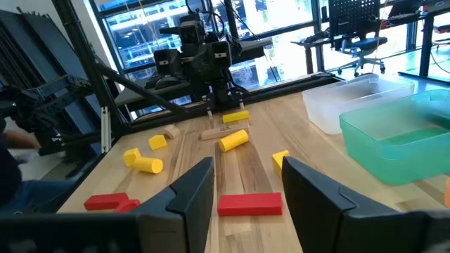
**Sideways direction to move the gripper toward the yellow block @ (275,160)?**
right

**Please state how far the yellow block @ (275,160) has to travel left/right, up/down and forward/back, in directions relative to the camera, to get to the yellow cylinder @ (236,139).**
left by 61 mm, up by 28 mm and forward by 122 mm

